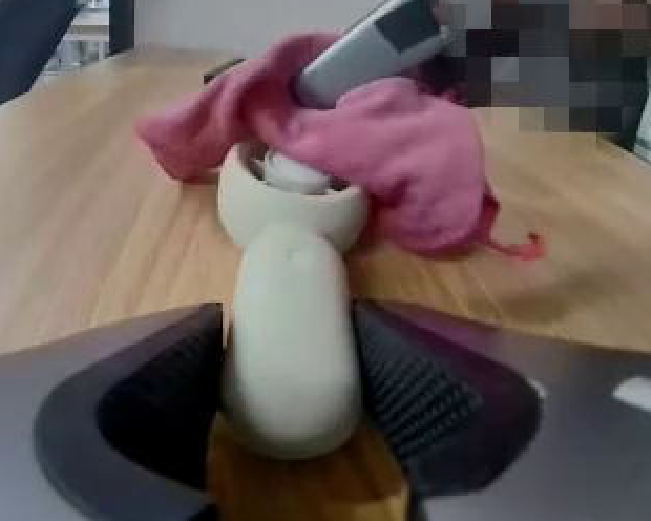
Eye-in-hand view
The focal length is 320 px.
Q1. What's the distance to the spot at <414, 133> from the camera position?
A1. 5.6 inches

Q2. Can you tell how far the spot at <400, 171> is from the camera?
A2. 6.0 inches

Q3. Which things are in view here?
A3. A pale rounded object with a cup-like end, a pink cloth, a grey device and a wooden table are in view, along with the gripper's dark jaws.

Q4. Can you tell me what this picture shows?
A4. A gripper closes around a pale, rounded object on a wooden table, with a pink cloth and a grey device just beyond it.

Q5. How far into the scene is the pink cloth at <387, 152>, counting from the camera?
A5. 5.8 inches

Q6. Does the camera see the spot at <135, 167> from a shorter distance than the spot at <68, 238>? Return a boolean.
A6. false

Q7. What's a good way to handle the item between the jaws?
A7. Grip its smooth body gently but firmly.

